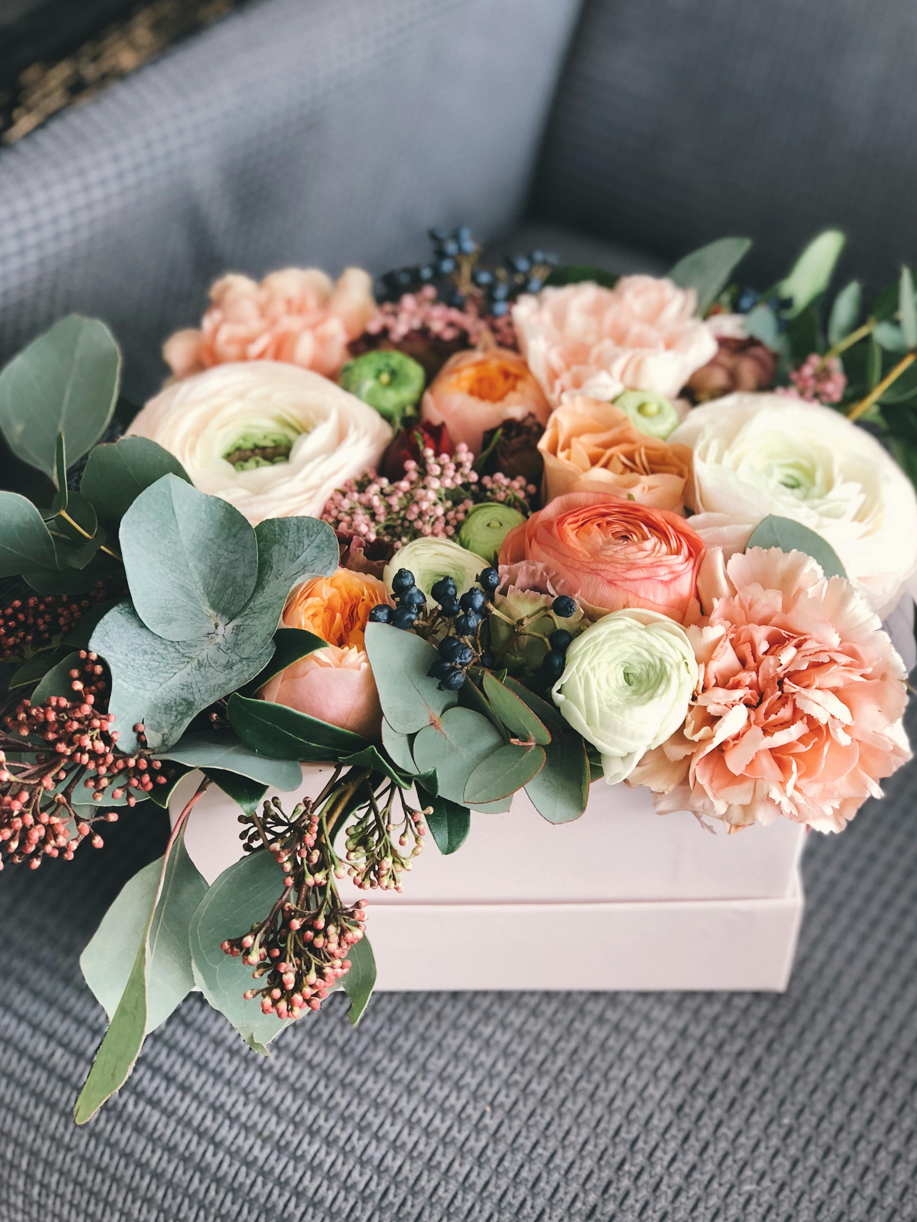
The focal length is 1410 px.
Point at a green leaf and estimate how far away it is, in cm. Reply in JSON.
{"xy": [132, 1000], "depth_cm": 43.2}
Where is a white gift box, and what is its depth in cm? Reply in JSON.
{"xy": [566, 897], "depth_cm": 50.2}
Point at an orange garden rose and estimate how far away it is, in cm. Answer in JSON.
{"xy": [608, 554], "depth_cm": 43.9}
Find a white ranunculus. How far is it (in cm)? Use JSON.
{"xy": [264, 436], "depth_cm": 51.2}
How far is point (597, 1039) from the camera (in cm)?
53.2
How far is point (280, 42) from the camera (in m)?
0.662
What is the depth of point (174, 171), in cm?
64.3
